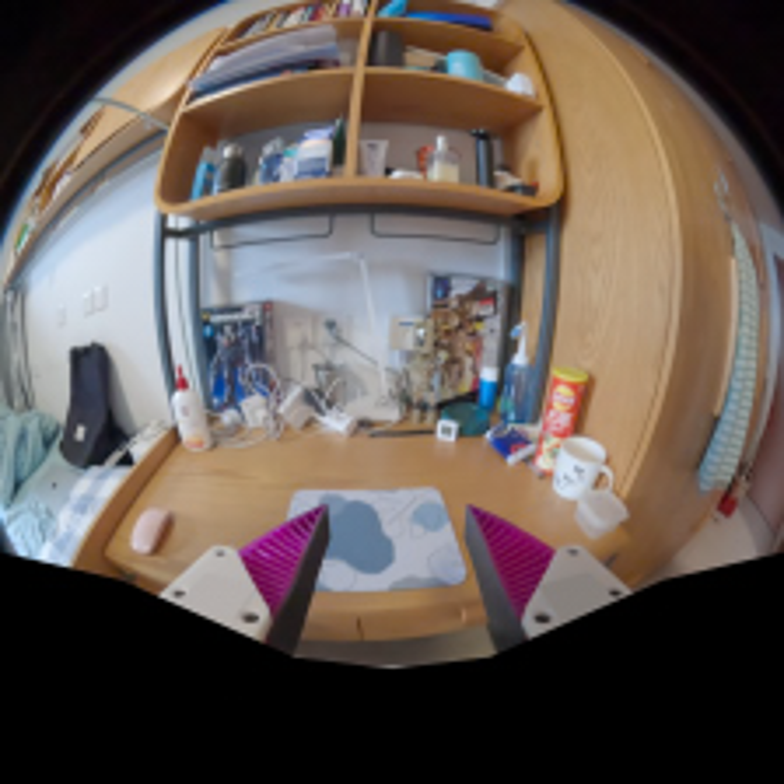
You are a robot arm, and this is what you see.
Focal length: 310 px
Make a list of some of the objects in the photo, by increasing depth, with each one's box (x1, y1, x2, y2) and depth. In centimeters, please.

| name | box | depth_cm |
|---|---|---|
| grey patterned mat | [290, 486, 466, 592] | 42.3 |
| white mug | [553, 438, 612, 500] | 45.1 |
| red chips can | [532, 368, 588, 476] | 48.9 |
| white bottle with red cap | [172, 368, 214, 452] | 59.0 |
| small white cube clock | [438, 420, 458, 441] | 70.7 |
| clear blue pump bottle | [500, 322, 528, 424] | 70.9 |
| blue spray can | [480, 368, 500, 410] | 77.9 |
| white desk lamp | [326, 252, 402, 420] | 81.6 |

